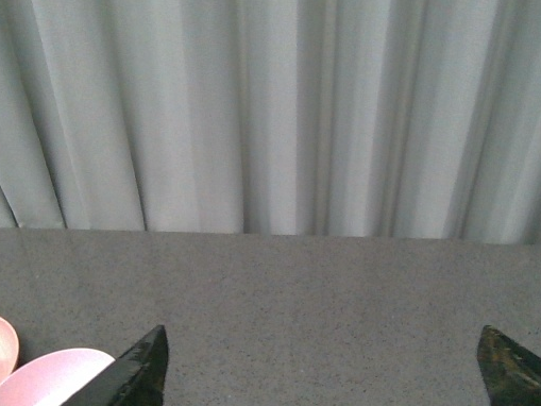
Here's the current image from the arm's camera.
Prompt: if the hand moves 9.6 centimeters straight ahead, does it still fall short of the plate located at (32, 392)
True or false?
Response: True

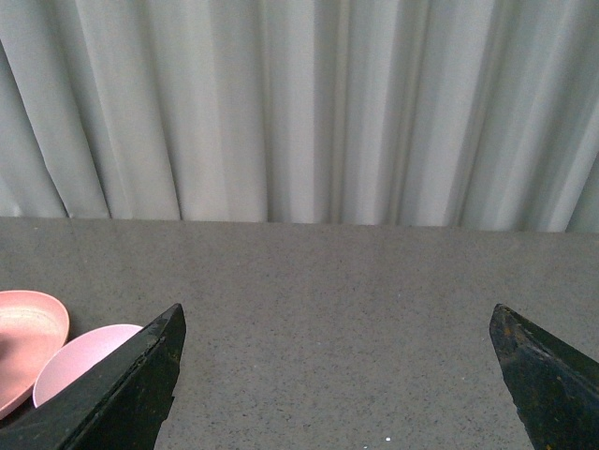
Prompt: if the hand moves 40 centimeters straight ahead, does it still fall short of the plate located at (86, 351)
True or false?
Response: False

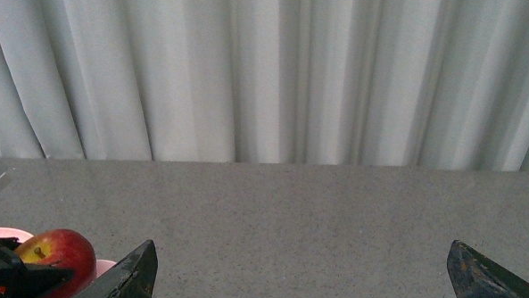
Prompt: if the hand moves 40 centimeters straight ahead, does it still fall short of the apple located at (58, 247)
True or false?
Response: False

